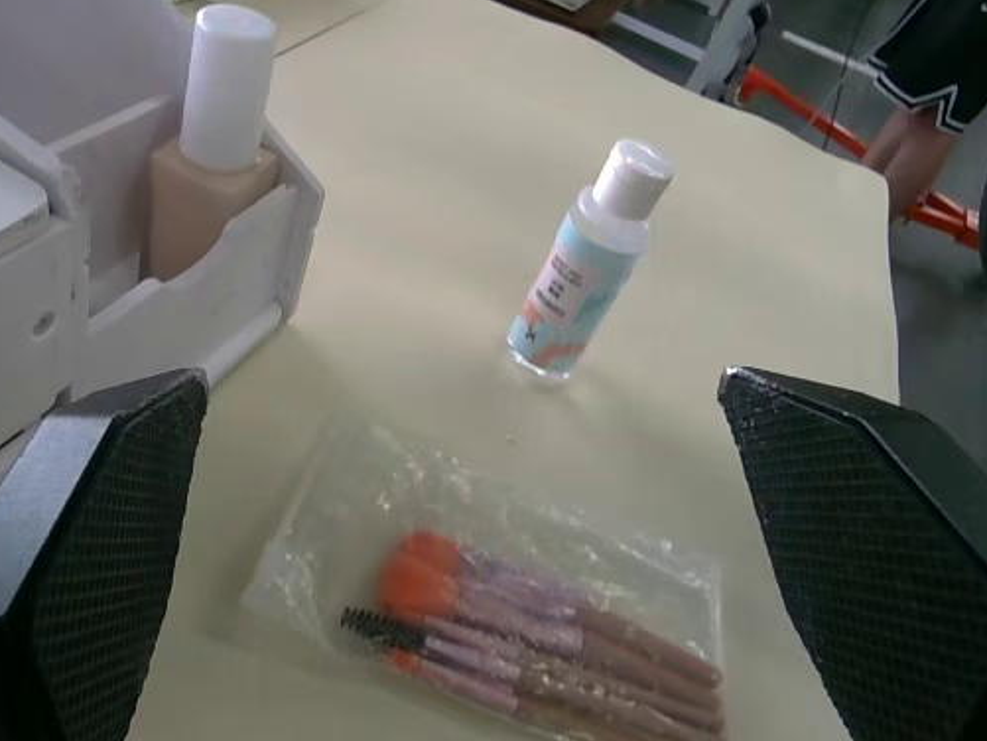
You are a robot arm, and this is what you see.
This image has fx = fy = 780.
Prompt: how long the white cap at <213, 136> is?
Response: 48 millimetres

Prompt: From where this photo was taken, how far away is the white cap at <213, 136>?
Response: 238 millimetres

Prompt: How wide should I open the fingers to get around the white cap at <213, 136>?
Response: 23 millimetres

